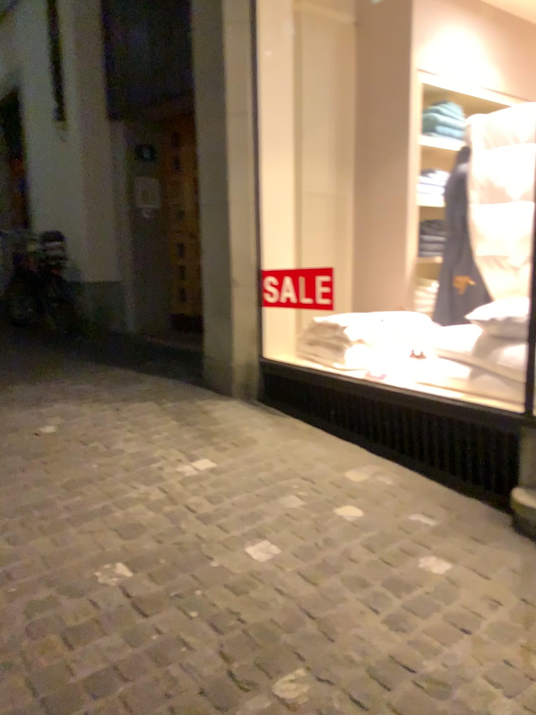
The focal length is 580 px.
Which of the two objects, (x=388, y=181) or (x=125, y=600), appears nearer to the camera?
(x=125, y=600)

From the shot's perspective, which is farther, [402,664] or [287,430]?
[287,430]

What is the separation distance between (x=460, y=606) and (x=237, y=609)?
710mm

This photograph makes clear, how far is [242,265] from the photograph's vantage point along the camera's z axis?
3906 millimetres

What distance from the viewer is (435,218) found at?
190 inches

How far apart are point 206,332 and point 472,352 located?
5.76 ft

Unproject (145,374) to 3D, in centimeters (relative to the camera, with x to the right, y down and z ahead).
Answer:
(-94, 19, 451)

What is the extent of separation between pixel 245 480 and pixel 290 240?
1902 mm

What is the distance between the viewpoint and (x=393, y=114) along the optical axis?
405cm

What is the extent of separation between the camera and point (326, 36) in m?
4.02

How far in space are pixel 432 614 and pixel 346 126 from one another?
3545 millimetres

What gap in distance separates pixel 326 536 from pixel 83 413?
1.94m

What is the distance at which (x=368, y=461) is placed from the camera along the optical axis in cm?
297

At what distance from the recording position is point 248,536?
7.38 ft

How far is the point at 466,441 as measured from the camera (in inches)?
106

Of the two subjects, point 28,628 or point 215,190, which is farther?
point 215,190

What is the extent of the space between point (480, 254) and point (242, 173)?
1579mm

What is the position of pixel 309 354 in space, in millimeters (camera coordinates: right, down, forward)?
(260, 31, 3523)

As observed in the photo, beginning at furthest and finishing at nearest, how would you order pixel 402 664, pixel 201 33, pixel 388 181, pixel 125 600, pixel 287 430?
pixel 388 181 > pixel 201 33 > pixel 287 430 > pixel 125 600 > pixel 402 664

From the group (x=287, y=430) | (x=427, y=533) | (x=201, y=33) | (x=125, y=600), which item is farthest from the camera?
(x=201, y=33)

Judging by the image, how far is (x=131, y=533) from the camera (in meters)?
2.25

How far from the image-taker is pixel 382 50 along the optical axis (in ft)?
13.1

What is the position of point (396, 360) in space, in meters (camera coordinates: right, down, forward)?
(0.70, 0.06, 3.18)
